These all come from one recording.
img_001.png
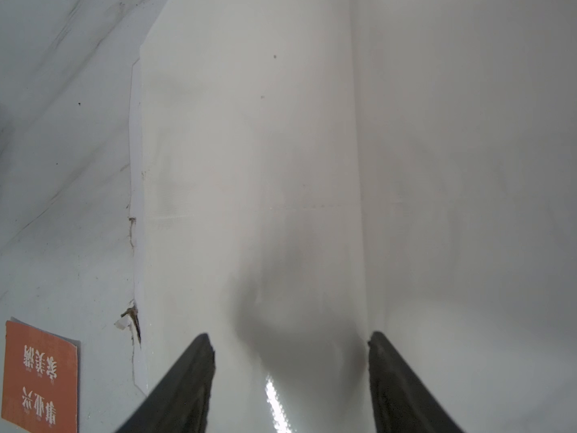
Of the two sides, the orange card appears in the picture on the left.
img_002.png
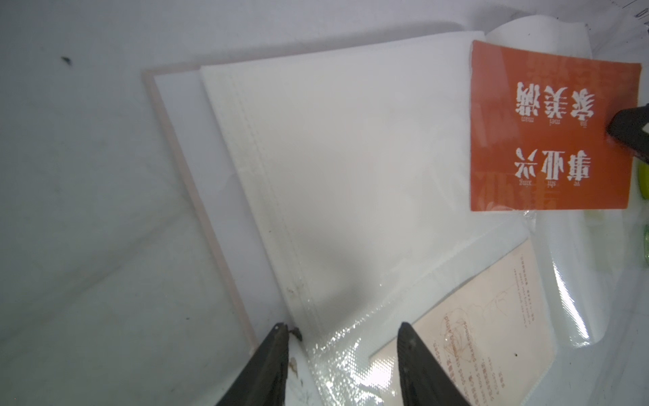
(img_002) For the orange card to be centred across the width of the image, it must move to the left.
